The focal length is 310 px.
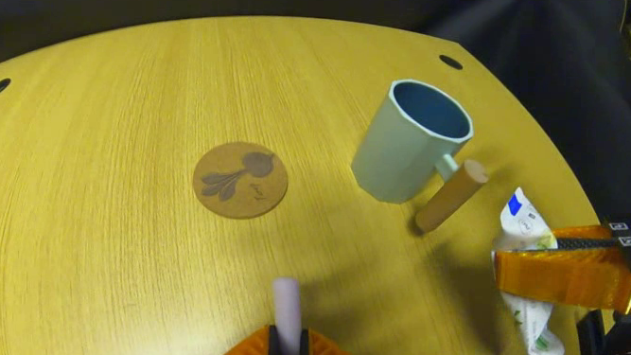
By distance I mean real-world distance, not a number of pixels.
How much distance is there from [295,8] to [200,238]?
0.564 metres

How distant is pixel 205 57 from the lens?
0.375 m

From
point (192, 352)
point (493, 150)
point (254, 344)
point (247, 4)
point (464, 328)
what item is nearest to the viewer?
point (254, 344)

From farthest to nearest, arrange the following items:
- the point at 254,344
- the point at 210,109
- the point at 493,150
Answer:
1. the point at 493,150
2. the point at 210,109
3. the point at 254,344

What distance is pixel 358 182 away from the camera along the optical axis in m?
0.284

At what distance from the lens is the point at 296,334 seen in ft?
0.404

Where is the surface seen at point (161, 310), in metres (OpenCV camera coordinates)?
(-0.106, 0.101, 0.170)

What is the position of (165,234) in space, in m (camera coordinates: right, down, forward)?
(-0.114, 0.047, 0.206)

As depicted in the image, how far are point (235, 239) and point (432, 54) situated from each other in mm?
618

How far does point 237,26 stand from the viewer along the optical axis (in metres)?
0.462

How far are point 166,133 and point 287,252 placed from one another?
0.574ft

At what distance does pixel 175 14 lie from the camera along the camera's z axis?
0.464 m

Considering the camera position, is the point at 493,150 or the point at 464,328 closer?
the point at 464,328

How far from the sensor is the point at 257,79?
1.198 feet

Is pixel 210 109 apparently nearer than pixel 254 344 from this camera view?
No

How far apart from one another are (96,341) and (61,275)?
0.066m

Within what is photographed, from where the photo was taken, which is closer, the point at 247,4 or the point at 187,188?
the point at 187,188

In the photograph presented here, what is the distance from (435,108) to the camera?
251mm

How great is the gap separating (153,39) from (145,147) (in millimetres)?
284

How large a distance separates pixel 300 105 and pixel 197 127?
0.408ft

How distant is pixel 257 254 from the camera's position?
0.216 metres

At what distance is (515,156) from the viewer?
1.398ft

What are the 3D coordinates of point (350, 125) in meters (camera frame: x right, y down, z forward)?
(0.041, -0.069, 0.344)
